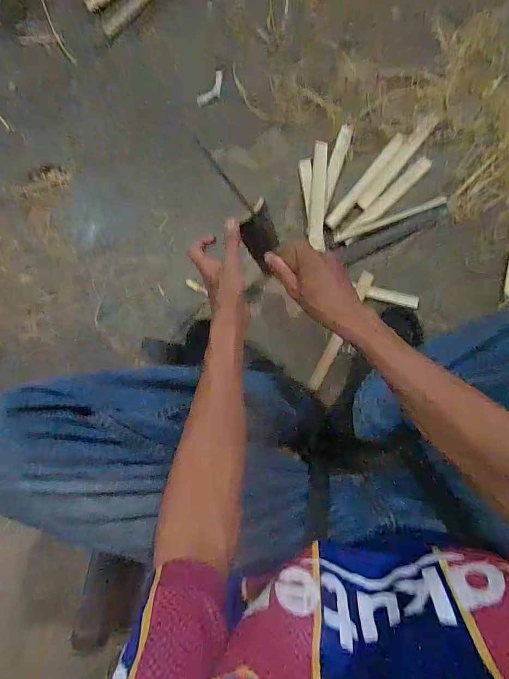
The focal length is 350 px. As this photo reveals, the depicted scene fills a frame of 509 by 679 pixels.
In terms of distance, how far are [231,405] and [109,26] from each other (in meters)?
0.82

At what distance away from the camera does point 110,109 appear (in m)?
0.69

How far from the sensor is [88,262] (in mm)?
714

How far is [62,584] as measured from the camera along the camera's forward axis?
0.78 metres

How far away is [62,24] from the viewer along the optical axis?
716 millimetres

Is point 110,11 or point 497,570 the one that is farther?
point 110,11

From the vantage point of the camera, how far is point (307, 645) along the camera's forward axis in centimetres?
23.2

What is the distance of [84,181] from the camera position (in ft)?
2.34

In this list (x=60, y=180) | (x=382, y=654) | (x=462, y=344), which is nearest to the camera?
(x=382, y=654)

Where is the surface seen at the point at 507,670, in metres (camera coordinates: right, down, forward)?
(0.143, 0.187, 0.196)

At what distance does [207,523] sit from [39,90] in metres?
0.88

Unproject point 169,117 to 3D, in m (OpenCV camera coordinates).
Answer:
(-0.168, -0.440, 0.688)

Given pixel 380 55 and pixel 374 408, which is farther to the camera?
pixel 380 55

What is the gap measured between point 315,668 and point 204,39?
0.93 meters

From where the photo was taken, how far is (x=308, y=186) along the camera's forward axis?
26.07 inches

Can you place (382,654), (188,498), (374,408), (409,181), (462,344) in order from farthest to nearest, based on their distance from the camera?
(409,181)
(462,344)
(374,408)
(188,498)
(382,654)

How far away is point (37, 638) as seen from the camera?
0.73 metres

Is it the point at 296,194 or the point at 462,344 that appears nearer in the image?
the point at 462,344

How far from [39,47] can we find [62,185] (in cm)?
28.9

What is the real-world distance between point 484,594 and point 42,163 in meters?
0.93

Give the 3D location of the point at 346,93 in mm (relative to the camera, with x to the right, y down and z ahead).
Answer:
(179, -479, 676)

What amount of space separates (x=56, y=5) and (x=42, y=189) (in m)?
0.38

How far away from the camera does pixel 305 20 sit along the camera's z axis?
0.69m
